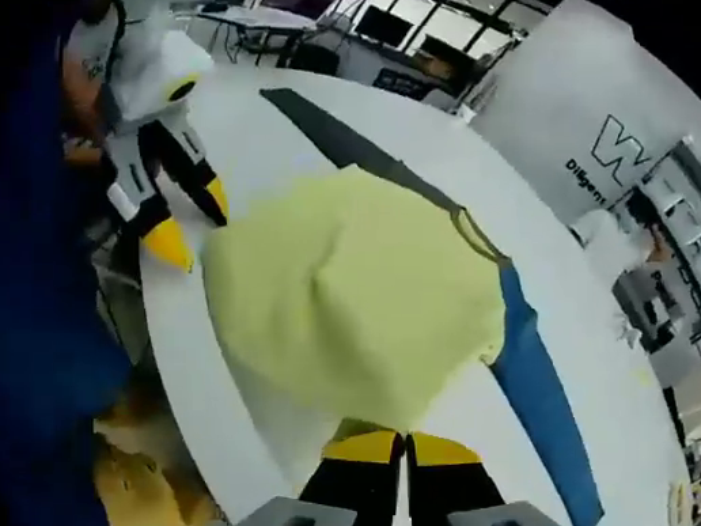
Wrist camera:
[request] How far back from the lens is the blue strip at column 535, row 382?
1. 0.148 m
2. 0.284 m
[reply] 2
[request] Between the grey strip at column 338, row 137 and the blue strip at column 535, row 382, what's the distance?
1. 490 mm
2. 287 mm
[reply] 1
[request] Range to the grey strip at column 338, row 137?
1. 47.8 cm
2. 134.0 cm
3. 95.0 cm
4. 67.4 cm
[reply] 1
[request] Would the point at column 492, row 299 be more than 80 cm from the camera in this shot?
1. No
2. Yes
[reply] 1
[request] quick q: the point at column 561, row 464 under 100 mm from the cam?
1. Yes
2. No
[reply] 2
